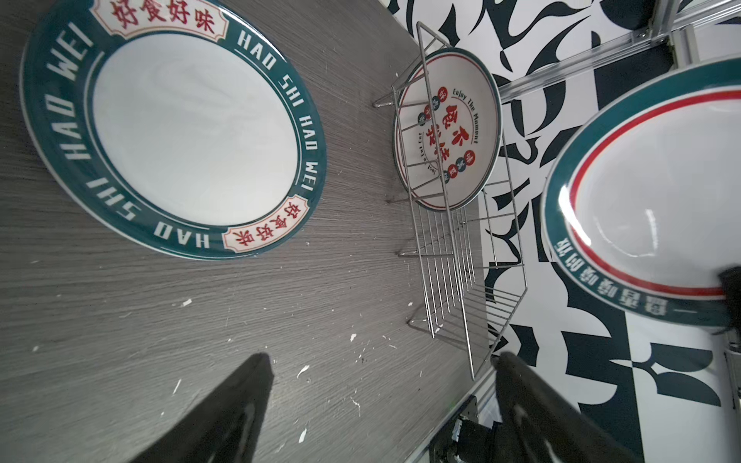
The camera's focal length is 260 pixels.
The horizontal direction the lettered plate located at (173, 124) must move in the image to reach the round white plate located at (467, 103) is right.
In terms of distance from the viewer, the lettered plate located at (173, 124) is, compared with the round white plate located at (467, 103), closer.
